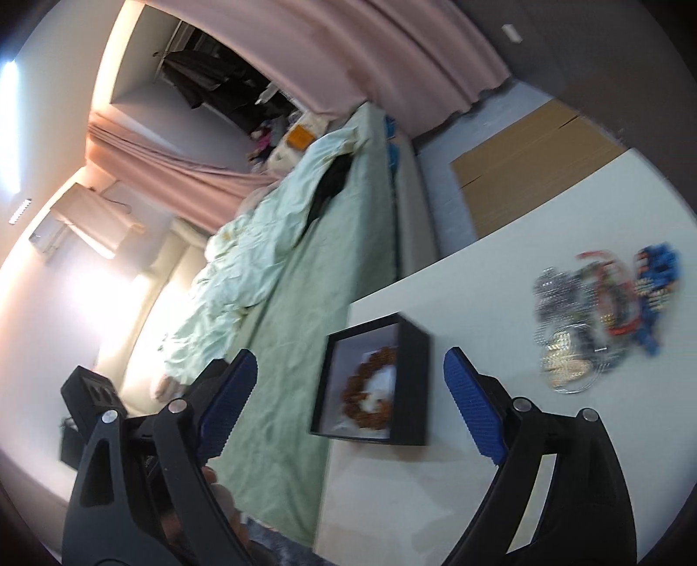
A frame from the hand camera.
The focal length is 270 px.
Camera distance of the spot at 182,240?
around 223.4 cm
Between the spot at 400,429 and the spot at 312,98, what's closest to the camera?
the spot at 400,429
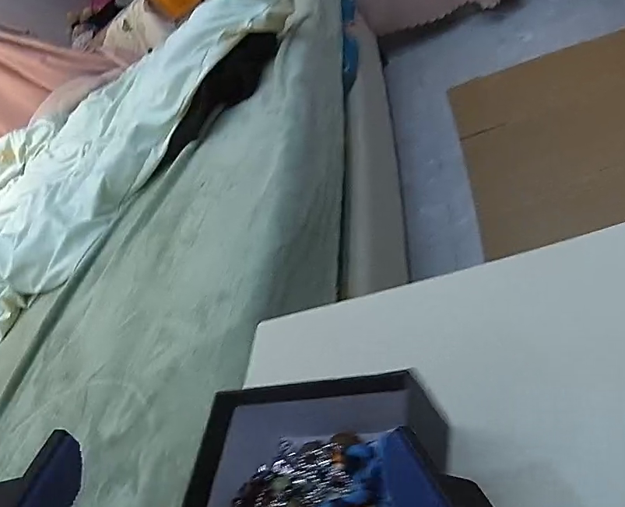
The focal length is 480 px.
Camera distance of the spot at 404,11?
around 143.4 cm
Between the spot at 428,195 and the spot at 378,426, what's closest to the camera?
the spot at 378,426
